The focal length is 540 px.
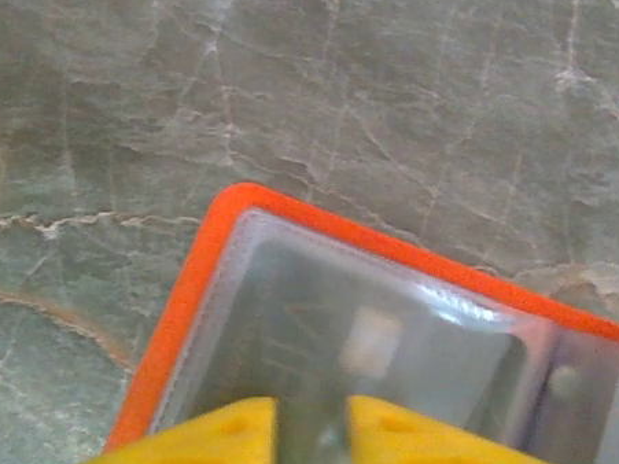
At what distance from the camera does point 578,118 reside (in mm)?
110

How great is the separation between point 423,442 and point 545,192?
0.195 feet

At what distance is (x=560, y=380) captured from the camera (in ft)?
0.343

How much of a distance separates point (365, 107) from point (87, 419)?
0.263ft

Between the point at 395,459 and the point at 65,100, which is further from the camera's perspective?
the point at 65,100

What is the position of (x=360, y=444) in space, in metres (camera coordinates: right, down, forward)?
(0.007, 0.030, 0.076)

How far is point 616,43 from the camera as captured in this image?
0.366 feet

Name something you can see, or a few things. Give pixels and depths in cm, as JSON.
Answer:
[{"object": "flat orange-rimmed card holder", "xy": [177, 310], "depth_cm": 10.2}]

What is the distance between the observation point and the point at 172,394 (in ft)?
0.331

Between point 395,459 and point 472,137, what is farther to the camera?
point 472,137

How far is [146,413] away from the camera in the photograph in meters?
0.100

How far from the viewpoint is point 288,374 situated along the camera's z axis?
10.2 centimetres

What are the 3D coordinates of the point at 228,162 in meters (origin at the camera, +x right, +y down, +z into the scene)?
(-0.016, -0.014, 0.106)

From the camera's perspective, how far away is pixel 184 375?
3.99 inches

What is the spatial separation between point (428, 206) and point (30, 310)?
7.9 cm

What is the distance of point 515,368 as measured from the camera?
10.4 centimetres

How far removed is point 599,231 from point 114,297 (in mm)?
97
